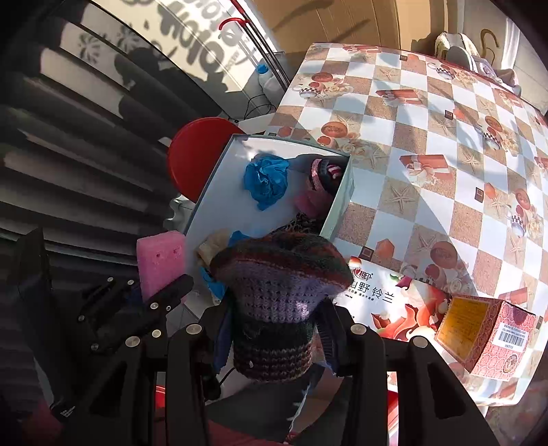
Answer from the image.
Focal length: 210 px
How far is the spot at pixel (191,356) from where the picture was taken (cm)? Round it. 6
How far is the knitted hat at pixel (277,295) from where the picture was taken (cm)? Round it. 9
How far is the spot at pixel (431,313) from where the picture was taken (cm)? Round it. 19
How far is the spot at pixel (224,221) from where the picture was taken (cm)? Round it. 40
